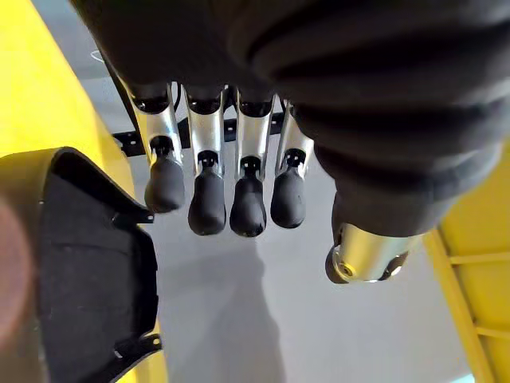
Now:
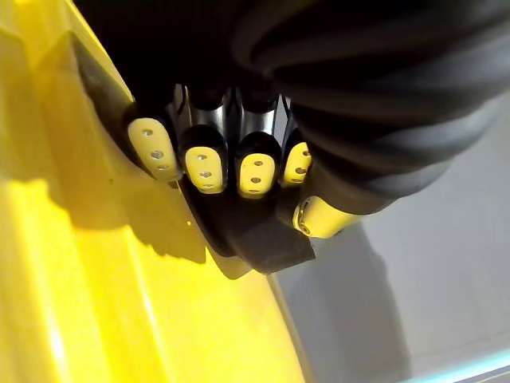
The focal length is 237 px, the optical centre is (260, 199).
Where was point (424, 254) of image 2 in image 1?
[308, 327]
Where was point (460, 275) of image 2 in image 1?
[337, 349]
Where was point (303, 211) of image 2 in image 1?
on the gripper
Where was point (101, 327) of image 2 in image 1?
out of view
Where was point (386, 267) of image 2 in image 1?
[273, 340]
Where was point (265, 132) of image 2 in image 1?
moved
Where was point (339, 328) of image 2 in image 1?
out of view
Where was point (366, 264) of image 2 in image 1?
[256, 336]
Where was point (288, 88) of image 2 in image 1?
on the gripper
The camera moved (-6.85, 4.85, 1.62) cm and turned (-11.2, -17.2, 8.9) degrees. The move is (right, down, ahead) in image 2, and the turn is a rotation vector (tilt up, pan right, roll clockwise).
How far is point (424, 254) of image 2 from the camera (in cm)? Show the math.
Match in image 1: (308, 327)
Lens distortion: small
With the camera's turn undone = (308, 327) rotated by (11.2, 17.2, -8.9) degrees = (399, 269)
Disparity in x = 399 - 424 = -25 px
Pixels from centre = 399 - 260 = 139 px
Depth = (focal length * move right - pixels from centre * move ahead) / disparity = (237 * (-6.85) - 139 * 1.62) / (-25) = (-1623.45 - 225.18) / (-25) = -1848.63 / (-25) = 73.9 cm
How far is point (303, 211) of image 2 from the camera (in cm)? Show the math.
Match in image 1: it moves with the camera, so can't triangulate
Depth: about 9.0 cm
